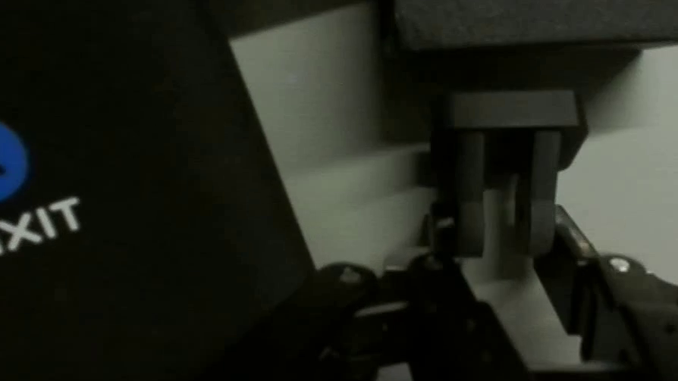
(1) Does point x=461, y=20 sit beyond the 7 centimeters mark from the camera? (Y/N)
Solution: Y
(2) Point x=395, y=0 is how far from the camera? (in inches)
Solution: 4.9 inches
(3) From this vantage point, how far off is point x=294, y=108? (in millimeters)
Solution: 173 millimeters
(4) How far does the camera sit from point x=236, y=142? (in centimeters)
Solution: 15.5 centimeters
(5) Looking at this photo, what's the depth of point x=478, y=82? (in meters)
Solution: 0.171 meters
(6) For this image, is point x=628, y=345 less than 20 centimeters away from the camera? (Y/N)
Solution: Y
